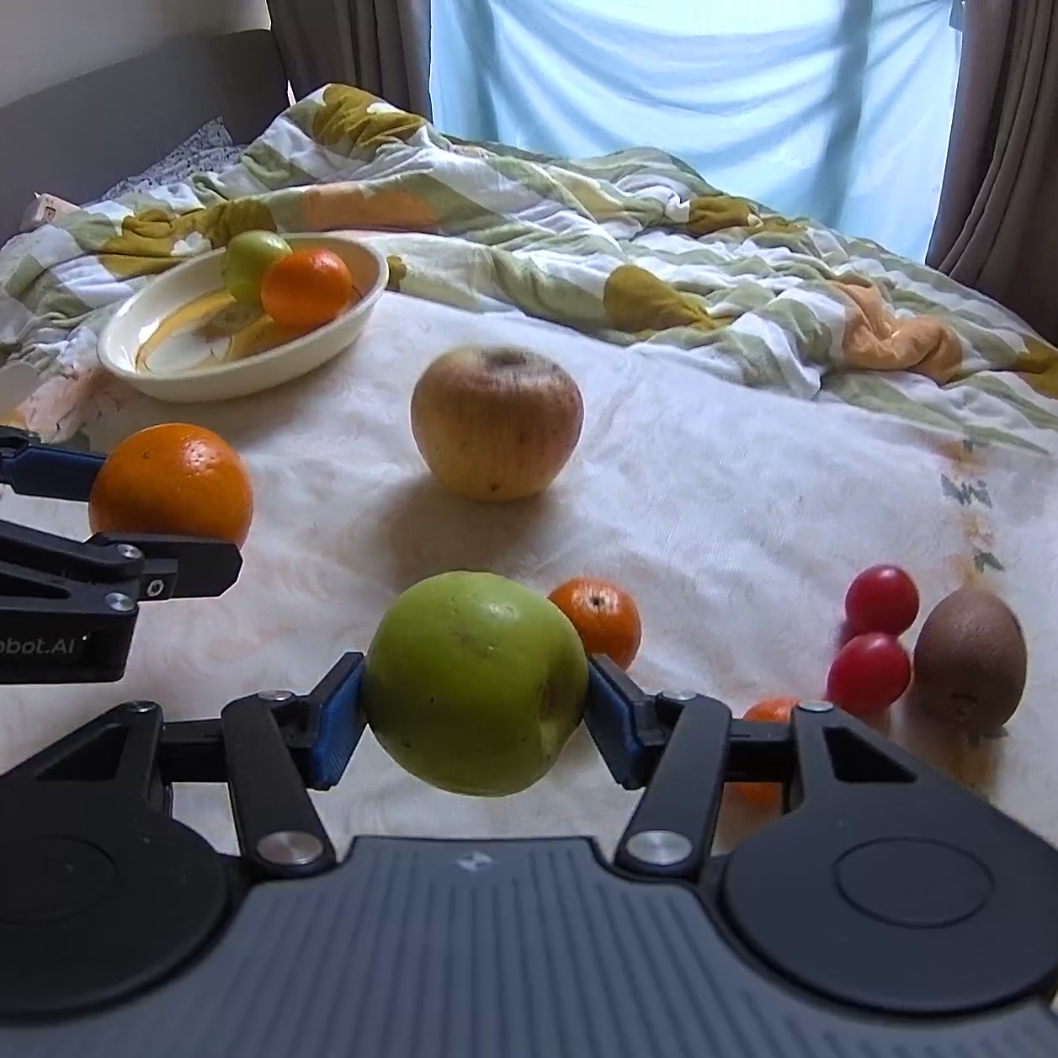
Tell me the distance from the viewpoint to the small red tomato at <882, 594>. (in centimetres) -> Along the camera's viewing axis, the small red tomato at <882, 594> is 20.0cm out.
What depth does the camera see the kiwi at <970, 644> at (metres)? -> The kiwi at <970, 644> appears at a camera distance of 0.166m.
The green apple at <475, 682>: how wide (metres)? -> Edge to edge, the green apple at <475, 682> spans 0.043m.
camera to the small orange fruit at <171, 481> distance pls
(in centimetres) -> The z-distance from the camera to the small orange fruit at <171, 481> is 17.3cm.
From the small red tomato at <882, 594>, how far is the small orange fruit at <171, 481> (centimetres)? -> The estimated distance from the small orange fruit at <171, 481> to the small red tomato at <882, 594> is 25.0cm.
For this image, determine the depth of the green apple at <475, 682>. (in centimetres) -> Looking through the camera, the green apple at <475, 682> is about 10.9cm away.
